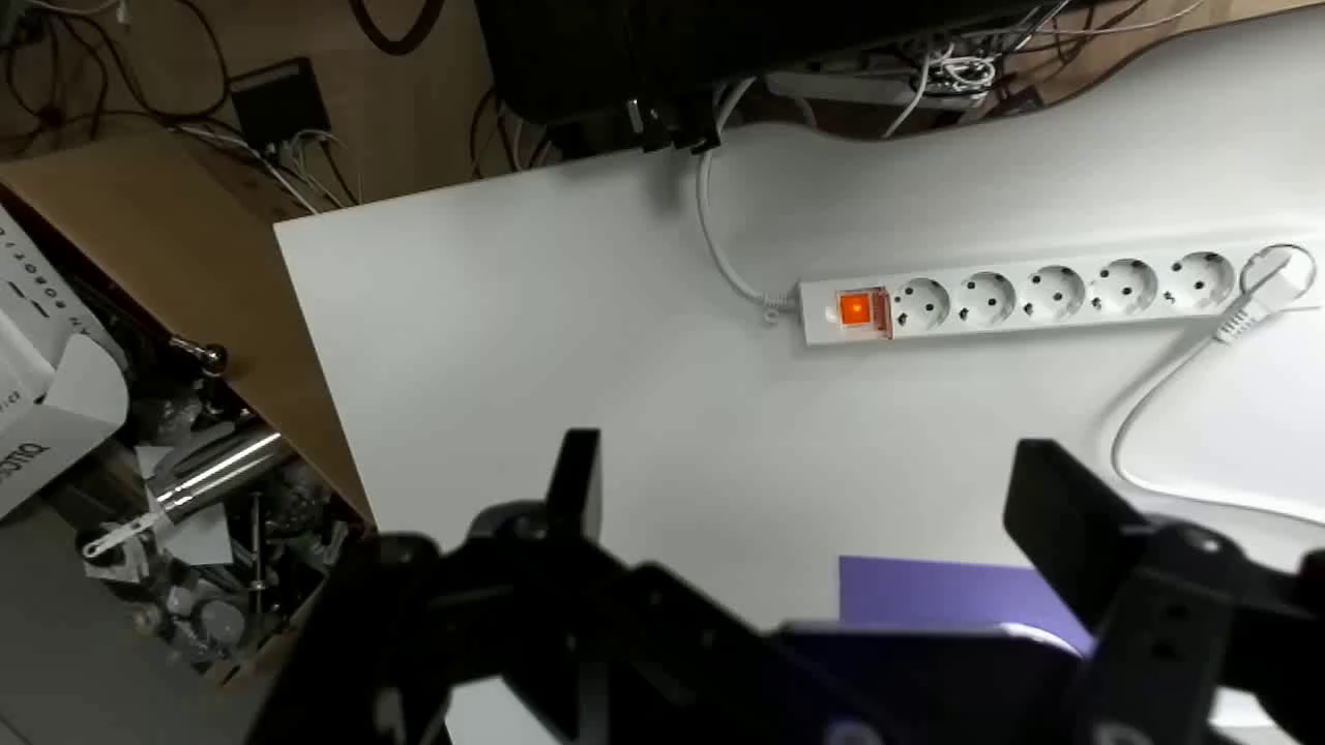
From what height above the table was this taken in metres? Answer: 0.590 metres
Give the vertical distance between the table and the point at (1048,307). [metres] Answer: 0.022 metres
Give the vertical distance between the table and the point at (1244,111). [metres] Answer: 0.000 metres
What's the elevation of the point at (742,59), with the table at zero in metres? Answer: 0.067 metres
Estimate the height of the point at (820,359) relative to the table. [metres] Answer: 0.000 metres
